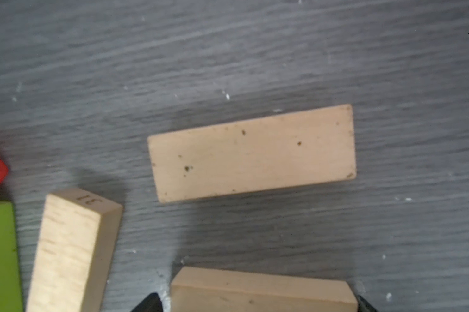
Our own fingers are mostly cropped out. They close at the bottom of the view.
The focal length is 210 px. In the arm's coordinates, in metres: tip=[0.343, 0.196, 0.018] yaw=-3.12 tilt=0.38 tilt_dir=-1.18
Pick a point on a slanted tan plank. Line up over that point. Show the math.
Slanted tan plank: at (81, 217)
Going straight down, the gripper lands at: (255, 304)
Offset right in the image: about -0.067 m
Offset up in the image: about 0.038 m
Image right, in the arm's axes = (cos(yaw), sin(yaw)) = (cos(-3.12), sin(-3.12)) = (-1.000, -0.022)
Image up, in the arm's axes = (-sin(yaw), cos(yaw)) = (0.022, -1.000)
Move = offset right * image right + offset up * image up = -0.067 * (-1.000, -0.022) + 0.038 * (0.022, -1.000) = (0.068, -0.037) m
Target = tip + move = (0.343, 0.196) + (0.068, -0.037) = (0.411, 0.159) m
Distance to move = sqrt(0.068^2 + (-0.037)^2) = 0.077 m
Lined up before moving (within 0.02 m)? 0.077 >= 0.02, so no
